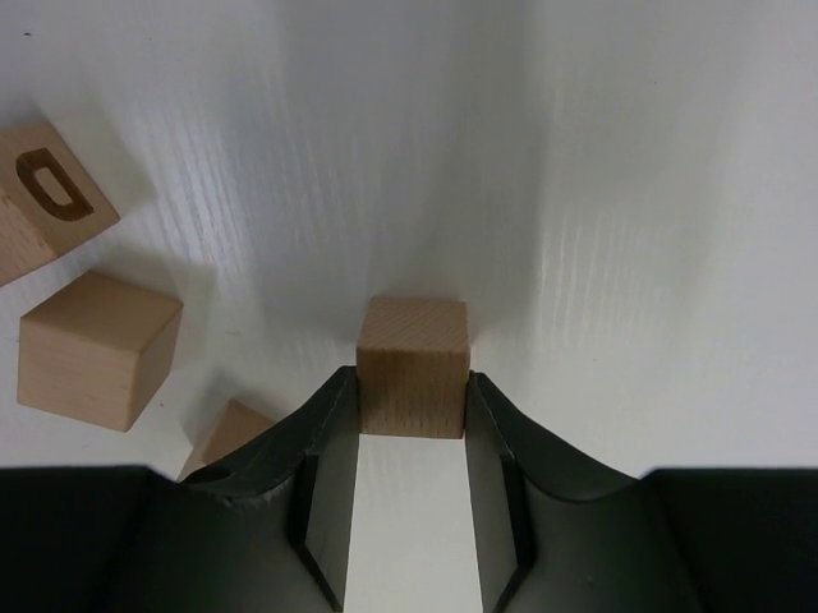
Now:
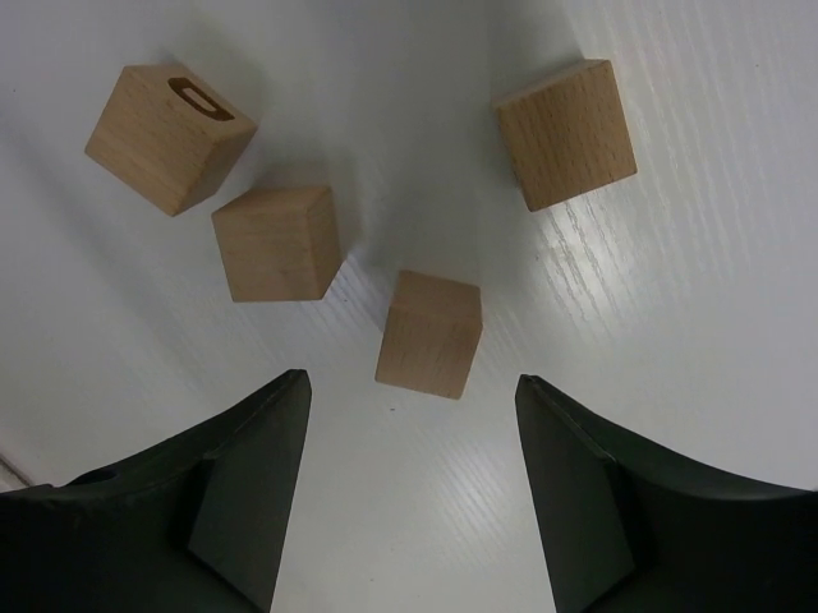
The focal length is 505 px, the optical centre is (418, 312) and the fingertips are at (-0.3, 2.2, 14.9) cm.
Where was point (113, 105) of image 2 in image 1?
out of view
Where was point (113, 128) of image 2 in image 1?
out of view
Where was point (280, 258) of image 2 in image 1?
[91, 384]
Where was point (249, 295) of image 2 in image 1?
[40, 404]
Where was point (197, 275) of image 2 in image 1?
out of view
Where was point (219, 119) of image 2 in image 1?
[69, 218]
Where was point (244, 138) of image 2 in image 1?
[96, 231]
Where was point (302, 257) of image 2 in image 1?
[118, 392]
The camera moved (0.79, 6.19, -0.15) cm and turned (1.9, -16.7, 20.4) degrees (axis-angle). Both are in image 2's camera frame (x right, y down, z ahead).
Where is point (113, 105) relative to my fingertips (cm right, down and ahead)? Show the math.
Match in image 1: out of view, so can't triangulate
Estimated depth ≈ 13.4 cm
Right of the camera ≈ -8.2 cm
Down from the camera ≈ -5.6 cm
From the fingertips = (right, down, depth) − fingertips = (-8.2, -5.6, 13.4) − (-0.3, 2.2, 14.9) = (-7.9, -7.8, -1.5) cm
Would closing now pinch that exact spot? no
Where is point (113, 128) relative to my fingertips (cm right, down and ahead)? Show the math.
Match in image 1: out of view, so can't triangulate
Estimated depth ≈ 13.7 cm
Right of the camera ≈ -8.4 cm
Down from the camera ≈ -5.1 cm
From the fingertips = (right, down, depth) − fingertips = (-8.4, -5.1, 13.7) − (-0.3, 2.2, 14.9) = (-8.1, -7.3, -1.2) cm
Would closing now pinch that exact spot? no
